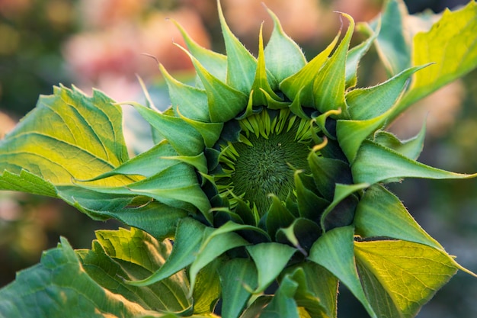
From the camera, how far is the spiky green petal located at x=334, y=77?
around 40.3 centimetres
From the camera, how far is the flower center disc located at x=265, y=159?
around 41.6 centimetres
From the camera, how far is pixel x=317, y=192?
around 40.4 centimetres
